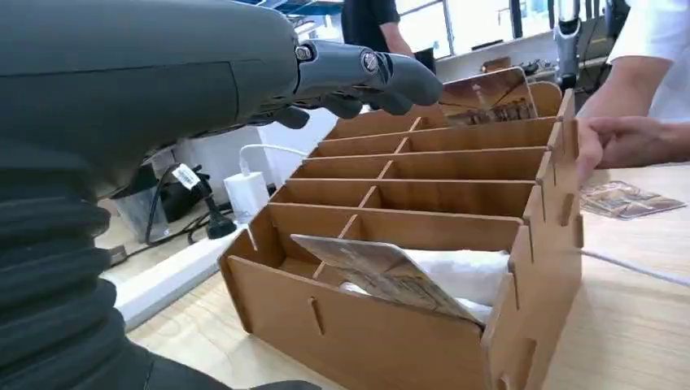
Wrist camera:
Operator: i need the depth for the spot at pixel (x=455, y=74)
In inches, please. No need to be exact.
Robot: 109 inches.
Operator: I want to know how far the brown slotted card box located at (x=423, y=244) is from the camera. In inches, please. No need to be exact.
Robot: 8 inches.
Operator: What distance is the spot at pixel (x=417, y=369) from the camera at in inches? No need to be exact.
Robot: 6 inches.
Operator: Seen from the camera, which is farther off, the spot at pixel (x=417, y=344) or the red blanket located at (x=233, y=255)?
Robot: Can't see any red blanket.
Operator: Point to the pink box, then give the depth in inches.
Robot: Can't see any pink box.
